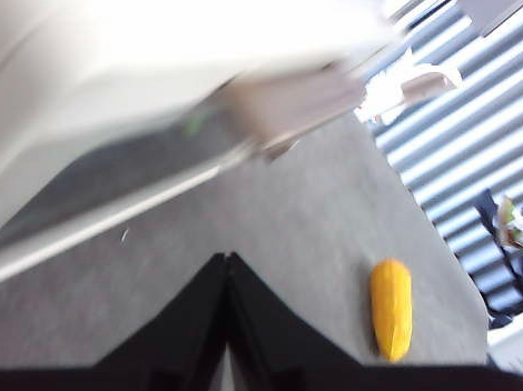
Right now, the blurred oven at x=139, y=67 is 57 mm from the gripper tips.
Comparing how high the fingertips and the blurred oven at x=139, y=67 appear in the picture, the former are lower.
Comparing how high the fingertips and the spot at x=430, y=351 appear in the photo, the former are higher.
